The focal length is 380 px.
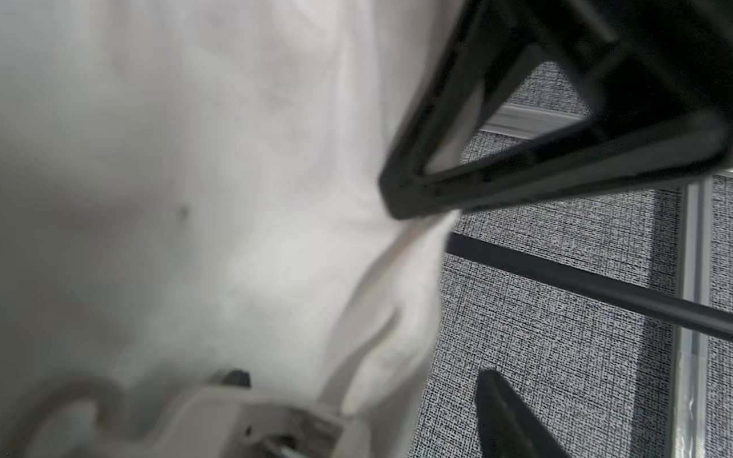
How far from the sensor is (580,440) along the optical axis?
21.35 inches

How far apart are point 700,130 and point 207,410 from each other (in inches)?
3.96

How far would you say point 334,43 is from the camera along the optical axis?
90 mm

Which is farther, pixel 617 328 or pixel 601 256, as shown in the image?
pixel 601 256

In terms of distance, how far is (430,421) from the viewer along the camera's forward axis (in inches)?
23.21

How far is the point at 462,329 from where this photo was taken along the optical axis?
2.088 ft

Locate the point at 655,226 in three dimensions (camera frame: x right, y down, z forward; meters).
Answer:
(0.475, -0.007, 0.630)

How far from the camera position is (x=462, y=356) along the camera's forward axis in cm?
61.9

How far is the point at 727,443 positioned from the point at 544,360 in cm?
21.0

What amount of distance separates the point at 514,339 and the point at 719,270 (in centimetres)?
31.0

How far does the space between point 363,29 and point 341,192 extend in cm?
4.2

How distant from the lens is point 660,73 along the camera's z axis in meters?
0.063

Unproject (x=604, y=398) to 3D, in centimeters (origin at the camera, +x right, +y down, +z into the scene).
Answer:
(32.6, 21.1, 55.3)

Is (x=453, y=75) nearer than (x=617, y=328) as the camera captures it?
Yes

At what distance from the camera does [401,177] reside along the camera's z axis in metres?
0.111

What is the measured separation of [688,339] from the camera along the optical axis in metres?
0.513

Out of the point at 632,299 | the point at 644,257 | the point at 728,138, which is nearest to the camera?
the point at 728,138

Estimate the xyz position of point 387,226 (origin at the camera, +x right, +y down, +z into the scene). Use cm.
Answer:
(0.6, -0.1, 11.7)

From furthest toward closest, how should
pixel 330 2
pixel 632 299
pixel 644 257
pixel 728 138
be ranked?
pixel 644 257, pixel 632 299, pixel 330 2, pixel 728 138

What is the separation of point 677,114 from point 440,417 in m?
0.590

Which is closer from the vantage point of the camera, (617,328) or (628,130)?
(628,130)

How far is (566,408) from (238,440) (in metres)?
0.593

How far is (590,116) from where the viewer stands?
3.02 inches
